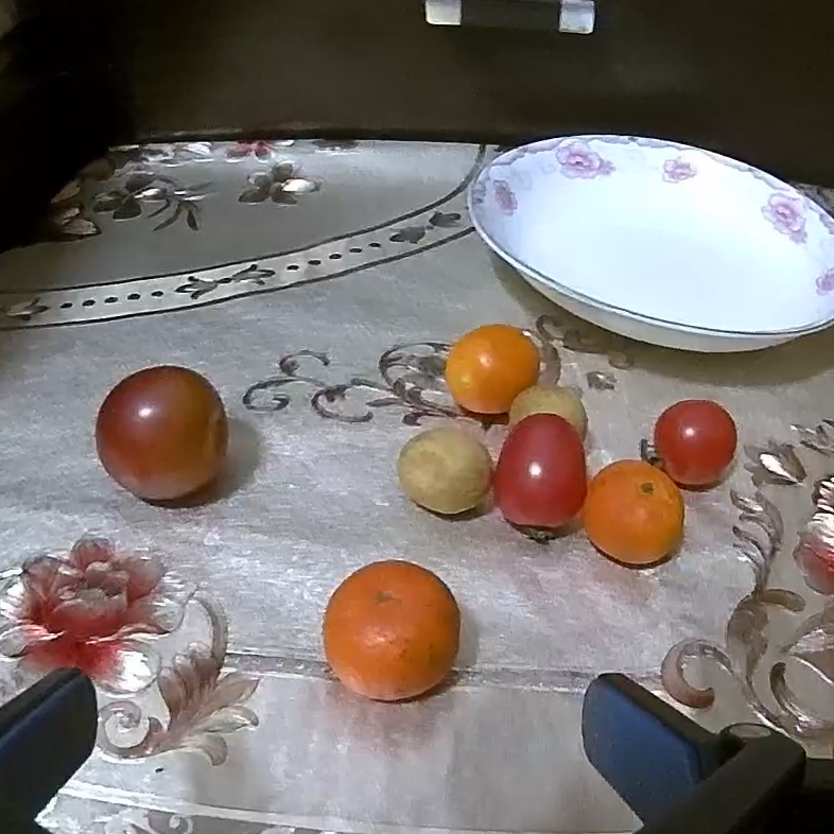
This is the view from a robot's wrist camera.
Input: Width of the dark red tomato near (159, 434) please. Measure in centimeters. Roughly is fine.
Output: roughly 4 centimeters
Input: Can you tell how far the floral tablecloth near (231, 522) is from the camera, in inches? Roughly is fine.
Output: That's 10 inches.
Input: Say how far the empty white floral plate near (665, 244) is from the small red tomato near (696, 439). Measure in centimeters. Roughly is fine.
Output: I get 15 centimeters.
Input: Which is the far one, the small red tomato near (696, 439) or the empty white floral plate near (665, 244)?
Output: The empty white floral plate.
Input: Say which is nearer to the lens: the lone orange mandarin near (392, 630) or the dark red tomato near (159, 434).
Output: That's the lone orange mandarin.
